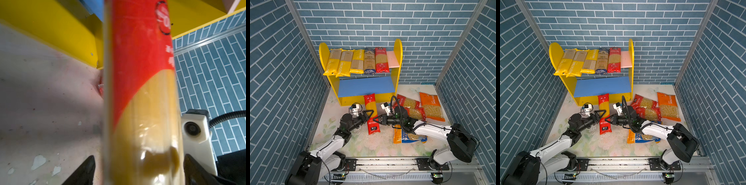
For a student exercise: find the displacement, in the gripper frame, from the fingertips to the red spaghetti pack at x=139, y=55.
To get to the red spaghetti pack at x=139, y=55: 0.1 centimetres right, 7.5 centimetres up and 2.7 centimetres forward.

